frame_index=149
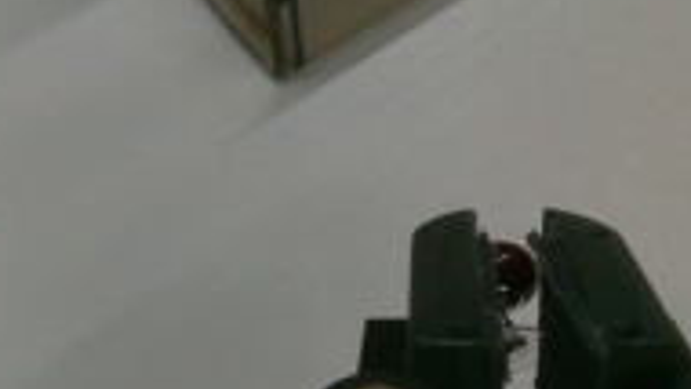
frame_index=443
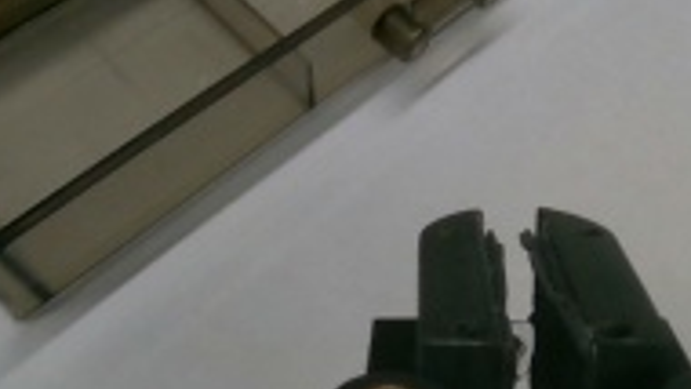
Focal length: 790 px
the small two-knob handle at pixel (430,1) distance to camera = 19 centimetres.
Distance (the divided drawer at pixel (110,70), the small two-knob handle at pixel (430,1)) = 8 centimetres.
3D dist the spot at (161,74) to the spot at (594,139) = 11 centimetres.
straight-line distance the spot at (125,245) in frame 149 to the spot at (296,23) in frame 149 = 6 centimetres.
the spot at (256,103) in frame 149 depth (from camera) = 20 centimetres.
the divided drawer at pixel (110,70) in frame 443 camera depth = 20 centimetres.
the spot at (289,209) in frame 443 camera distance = 18 centimetres.
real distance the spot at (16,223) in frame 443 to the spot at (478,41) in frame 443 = 12 centimetres.
